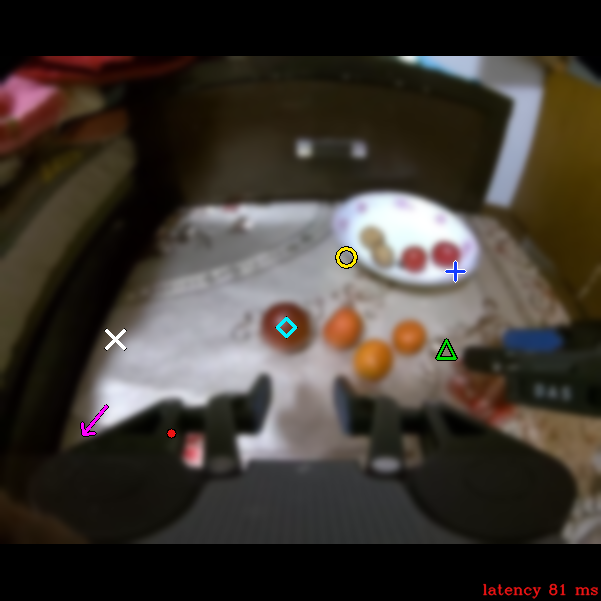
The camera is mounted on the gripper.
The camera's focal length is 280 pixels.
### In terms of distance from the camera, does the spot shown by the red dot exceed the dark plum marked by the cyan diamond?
Nope

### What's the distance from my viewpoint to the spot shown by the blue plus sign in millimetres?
278

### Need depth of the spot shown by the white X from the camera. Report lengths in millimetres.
240

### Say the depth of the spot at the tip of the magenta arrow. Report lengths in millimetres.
173

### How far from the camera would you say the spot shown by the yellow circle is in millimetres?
317

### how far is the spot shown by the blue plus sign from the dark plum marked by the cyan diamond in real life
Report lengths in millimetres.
203

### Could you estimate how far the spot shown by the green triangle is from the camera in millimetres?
236

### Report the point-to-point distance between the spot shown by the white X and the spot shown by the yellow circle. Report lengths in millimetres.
270

